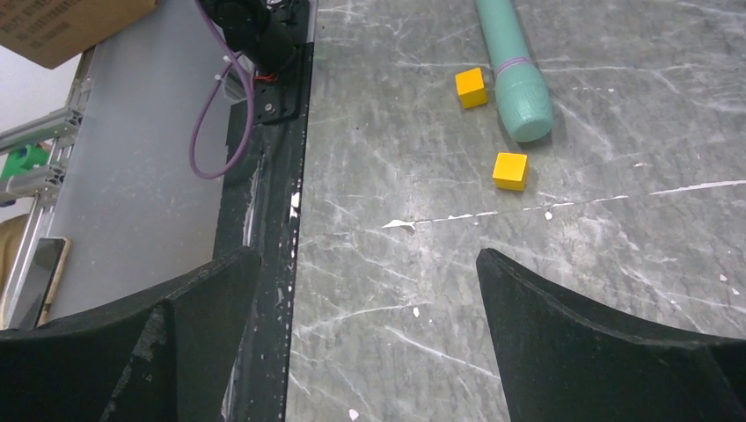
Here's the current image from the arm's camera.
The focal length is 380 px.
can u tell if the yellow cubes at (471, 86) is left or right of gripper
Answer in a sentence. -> Pretty sure it's right.
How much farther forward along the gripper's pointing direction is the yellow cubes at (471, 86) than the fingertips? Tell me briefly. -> The yellow cubes at (471, 86): 9.7 inches.
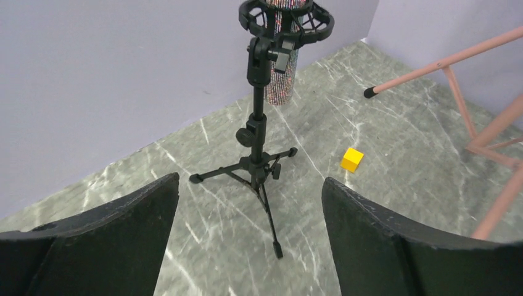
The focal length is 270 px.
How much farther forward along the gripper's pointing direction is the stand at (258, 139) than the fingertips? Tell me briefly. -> The stand at (258, 139): 4.4 inches.
